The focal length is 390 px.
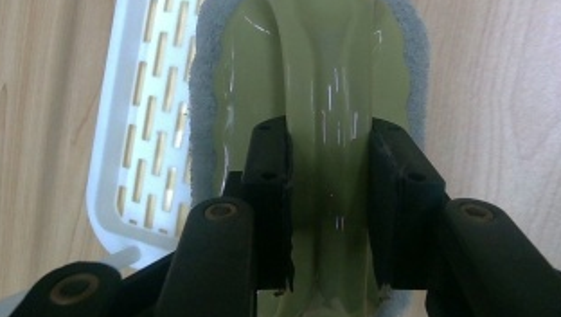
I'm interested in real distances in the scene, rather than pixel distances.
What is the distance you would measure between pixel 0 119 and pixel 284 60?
0.227m

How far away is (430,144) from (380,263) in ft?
0.314

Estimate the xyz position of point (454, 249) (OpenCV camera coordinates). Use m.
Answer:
(0.030, 0.016, 0.068)

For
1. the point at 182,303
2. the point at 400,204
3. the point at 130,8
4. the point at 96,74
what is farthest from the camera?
the point at 96,74

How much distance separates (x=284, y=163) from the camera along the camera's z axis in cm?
8.3

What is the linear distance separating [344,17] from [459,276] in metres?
0.065

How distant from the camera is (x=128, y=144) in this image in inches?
7.78

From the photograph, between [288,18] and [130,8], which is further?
[130,8]

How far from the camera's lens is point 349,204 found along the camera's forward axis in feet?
0.309

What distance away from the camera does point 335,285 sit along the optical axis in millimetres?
95

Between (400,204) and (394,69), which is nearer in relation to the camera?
(400,204)

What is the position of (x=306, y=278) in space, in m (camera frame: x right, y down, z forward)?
(0.006, 0.029, 0.096)

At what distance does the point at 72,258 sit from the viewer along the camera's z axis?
0.230 meters

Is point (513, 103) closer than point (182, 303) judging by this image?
No

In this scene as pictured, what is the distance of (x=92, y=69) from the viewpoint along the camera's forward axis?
21.8 cm

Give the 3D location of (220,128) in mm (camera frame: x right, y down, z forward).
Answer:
(-18, -9, 114)

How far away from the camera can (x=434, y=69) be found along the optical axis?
16.4 cm

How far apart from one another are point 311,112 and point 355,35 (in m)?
0.023

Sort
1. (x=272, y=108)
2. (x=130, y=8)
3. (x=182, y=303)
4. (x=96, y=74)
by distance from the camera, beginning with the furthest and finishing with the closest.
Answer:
(x=96, y=74)
(x=130, y=8)
(x=272, y=108)
(x=182, y=303)

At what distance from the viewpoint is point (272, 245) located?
3.15 inches

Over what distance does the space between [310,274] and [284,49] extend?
0.181 feet

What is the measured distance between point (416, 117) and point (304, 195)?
0.052 metres

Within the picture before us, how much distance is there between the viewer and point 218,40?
116 millimetres
